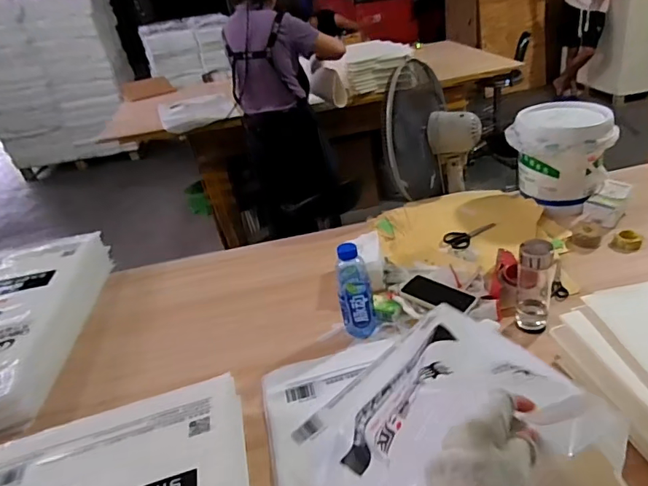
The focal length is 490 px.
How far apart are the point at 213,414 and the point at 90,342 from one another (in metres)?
0.46

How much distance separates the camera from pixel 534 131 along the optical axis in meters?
1.18

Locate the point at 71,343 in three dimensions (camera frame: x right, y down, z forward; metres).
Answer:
(-0.526, 0.217, 1.110)

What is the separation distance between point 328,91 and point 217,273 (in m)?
1.40

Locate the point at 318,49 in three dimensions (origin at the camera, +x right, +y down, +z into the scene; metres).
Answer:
(-0.010, -0.823, 2.162)

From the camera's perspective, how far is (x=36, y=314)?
1.09 metres

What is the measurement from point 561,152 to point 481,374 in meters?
0.79

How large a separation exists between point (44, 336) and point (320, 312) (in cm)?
54.3

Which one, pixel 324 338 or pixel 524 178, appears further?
pixel 524 178

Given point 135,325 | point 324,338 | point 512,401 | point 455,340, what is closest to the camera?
point 512,401

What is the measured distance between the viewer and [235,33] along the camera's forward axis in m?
2.11

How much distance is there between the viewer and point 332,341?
1.01 meters

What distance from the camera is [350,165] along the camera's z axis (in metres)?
2.67

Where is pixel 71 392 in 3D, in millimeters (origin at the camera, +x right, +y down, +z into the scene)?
(-480, 292, 1008)

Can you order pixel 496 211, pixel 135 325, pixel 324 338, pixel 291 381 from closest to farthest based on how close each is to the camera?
pixel 291 381, pixel 324 338, pixel 135 325, pixel 496 211

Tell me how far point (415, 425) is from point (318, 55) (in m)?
1.93

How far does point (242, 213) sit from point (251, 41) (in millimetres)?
943

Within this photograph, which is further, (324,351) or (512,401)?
(324,351)

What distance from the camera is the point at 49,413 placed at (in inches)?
38.10

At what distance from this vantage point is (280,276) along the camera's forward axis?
1.21 m

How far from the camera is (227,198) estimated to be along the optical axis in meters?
2.67

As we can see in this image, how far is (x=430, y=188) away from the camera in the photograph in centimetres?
153.2

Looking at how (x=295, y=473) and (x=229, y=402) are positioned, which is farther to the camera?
(x=229, y=402)
